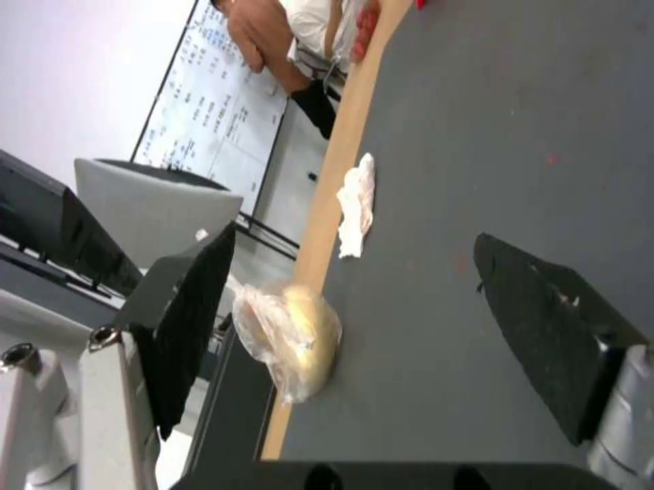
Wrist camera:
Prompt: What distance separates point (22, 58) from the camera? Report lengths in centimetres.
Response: ~246 centimetres

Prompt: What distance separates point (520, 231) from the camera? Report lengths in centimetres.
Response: ~17 centimetres

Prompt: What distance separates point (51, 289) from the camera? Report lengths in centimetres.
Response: ~65 centimetres

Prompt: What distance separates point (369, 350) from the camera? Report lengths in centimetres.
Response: ~28 centimetres

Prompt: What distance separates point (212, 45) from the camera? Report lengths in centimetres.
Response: ~291 centimetres

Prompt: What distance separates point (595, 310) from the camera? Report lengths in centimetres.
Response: ~8 centimetres

